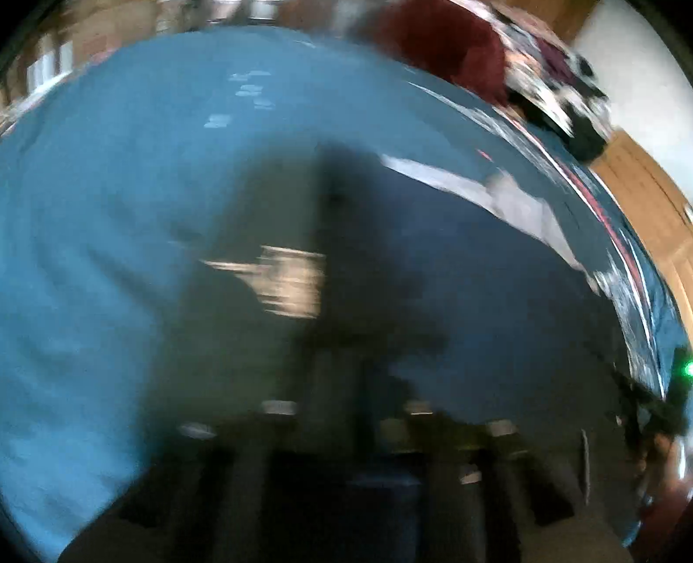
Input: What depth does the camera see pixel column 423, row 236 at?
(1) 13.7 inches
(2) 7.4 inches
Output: (2)
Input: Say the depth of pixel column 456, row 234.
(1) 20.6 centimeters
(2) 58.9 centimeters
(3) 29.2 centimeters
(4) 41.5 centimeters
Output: (1)
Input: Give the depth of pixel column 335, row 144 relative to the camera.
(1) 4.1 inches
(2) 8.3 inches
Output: (2)
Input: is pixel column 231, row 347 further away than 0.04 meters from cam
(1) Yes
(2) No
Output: (1)
